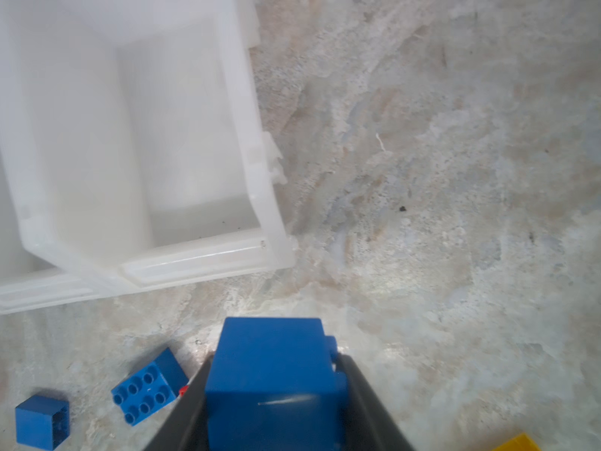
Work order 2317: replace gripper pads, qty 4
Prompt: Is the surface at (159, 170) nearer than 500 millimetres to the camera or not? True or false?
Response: True.

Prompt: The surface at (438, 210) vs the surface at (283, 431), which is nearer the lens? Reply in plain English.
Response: The surface at (283, 431) is nearer.

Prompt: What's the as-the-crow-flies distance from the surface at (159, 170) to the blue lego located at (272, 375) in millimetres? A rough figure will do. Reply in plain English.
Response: My estimate is 168 millimetres.

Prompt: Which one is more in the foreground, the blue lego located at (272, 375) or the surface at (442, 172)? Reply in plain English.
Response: The blue lego located at (272, 375) is the nearer one.

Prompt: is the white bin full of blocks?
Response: No, the part of the bin in view looks empty.

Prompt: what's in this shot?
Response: A wrist-camera view of a dark gripper with a blue block close to the lens, above a mottled surface with a white plastic bin and a few toy bricks.

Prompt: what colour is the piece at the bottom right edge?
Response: Yellow-orange

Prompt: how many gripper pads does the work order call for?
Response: It calls for 4 gripper pads.

